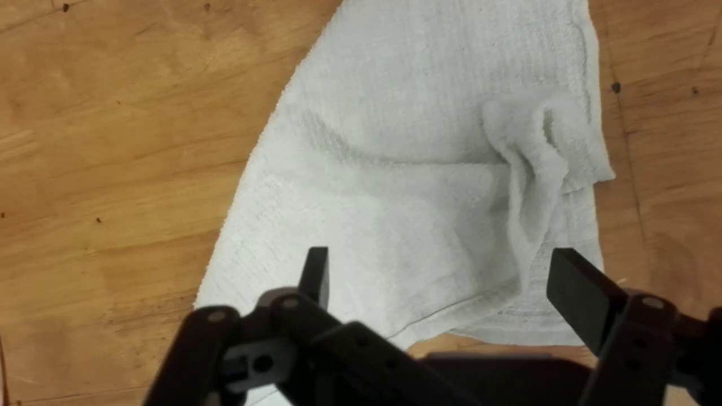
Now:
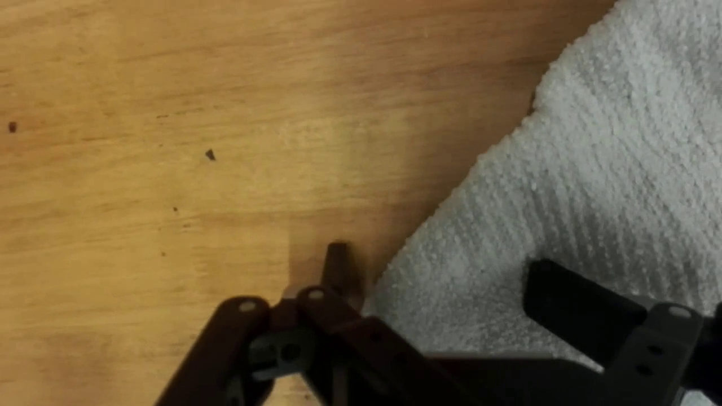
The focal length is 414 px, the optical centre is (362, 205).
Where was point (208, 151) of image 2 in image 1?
[97, 218]
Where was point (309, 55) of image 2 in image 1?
[136, 167]
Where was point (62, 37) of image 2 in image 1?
[20, 168]
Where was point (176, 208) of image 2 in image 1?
[86, 248]
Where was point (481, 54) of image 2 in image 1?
[210, 161]
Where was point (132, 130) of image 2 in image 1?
[60, 211]
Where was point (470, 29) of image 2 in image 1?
[204, 150]
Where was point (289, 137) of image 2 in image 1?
[133, 207]
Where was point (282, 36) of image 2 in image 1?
[122, 159]
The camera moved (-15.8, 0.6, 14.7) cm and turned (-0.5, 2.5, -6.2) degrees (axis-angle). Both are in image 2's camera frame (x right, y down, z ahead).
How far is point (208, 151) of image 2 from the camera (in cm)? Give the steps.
Match in image 1: (97, 218)
Lens distortion: small
Without the rotation = (97, 218) rotated by (0.5, -2.5, 6.2) degrees = (71, 184)
Shift in x = 71 − 208 = -137 px
Pixels from centre = 71 − 362 = -291 px
Depth = (focal length × move right − pixels from centre × move ahead) / shift = (414 × (-15.8) − (-291) × 14.7) / (-137) = (-6541.2 − (-4277.7)) / (-137) = -2263.5 / (-137) = 16.5 cm
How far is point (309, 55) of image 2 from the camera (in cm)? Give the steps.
Match in image 1: (136, 167)
Lens distortion: small
Without the rotation = (136, 167) rotated by (0.5, -2.5, 6.2) degrees = (118, 137)
Shift in x = 118 − 309 = -191 px
Pixels from centre = 118 − 362 = -244 px
Depth = (focal length × move right − pixels from centre × move ahead) / shift = (414 × (-15.8) − (-244) × 14.7) / (-191) = (-6541.2 − (-3586.8)) / (-191) = -2954.4 / (-191) = 15.5 cm
